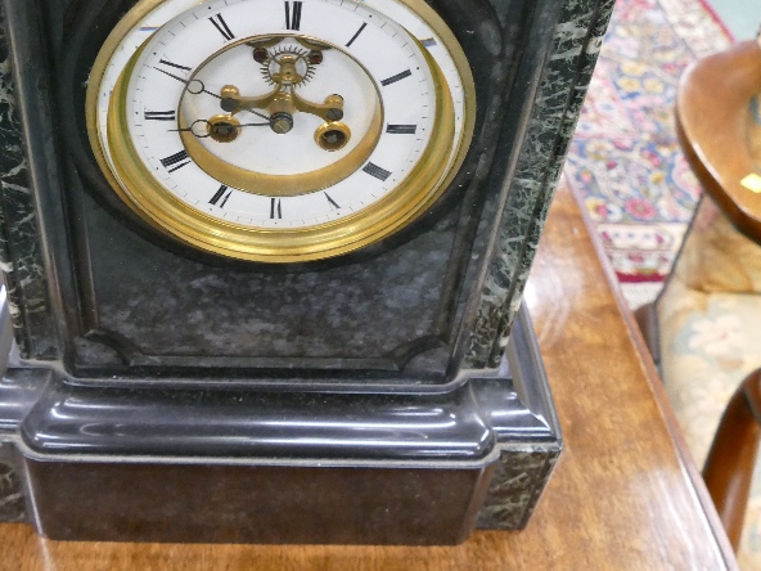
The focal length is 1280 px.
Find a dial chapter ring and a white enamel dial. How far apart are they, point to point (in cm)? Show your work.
Dial chapter ring: at (275, 238), depth ≈ 46.8 cm
White enamel dial: at (280, 104), depth ≈ 43.7 cm
Gap across the image ≈ 4.8 cm
Depth gap = 46.8 - 43.7 = 3.1 cm
Straight-line distance = sqrt(gap across the image^2 + depth gap^2) = sqrt(4.8^2 + 3.1^2) = 5.7 cm
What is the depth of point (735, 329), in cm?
65.9
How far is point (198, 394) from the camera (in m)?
0.509
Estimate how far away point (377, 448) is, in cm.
49.7
